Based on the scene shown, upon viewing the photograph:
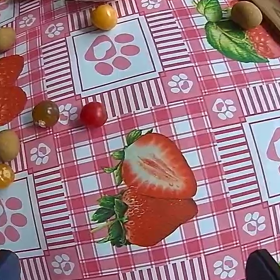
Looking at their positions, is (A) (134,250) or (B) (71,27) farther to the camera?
(B) (71,27)

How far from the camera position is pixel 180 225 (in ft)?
0.64

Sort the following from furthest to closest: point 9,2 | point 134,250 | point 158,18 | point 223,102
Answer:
point 9,2 > point 158,18 > point 223,102 > point 134,250

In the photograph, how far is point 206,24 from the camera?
0.23 meters

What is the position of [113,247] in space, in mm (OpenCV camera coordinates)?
(-20, 83, 195)

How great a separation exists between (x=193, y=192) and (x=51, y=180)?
4.50 inches

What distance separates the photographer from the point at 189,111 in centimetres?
21.3

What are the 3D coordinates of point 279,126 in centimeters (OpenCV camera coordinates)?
(11.6, -1.4, 20.5)

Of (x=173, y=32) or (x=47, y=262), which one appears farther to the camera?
(x=173, y=32)

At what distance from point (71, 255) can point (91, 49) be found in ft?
0.59

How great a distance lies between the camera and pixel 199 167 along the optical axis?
0.20 meters

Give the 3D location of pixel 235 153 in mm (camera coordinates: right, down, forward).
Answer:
(75, 9, 204)

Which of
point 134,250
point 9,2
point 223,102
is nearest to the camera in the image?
point 134,250

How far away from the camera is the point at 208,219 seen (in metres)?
0.19

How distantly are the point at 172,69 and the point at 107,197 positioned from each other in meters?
0.12

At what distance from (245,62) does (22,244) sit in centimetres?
25.0

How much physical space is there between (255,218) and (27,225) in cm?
18.7

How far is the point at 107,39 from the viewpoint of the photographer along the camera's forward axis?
237 millimetres

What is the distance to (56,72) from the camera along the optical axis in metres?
0.23

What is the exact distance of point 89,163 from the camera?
0.21m

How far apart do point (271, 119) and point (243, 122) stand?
0.03 m

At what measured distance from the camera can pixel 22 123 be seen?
22.6 cm
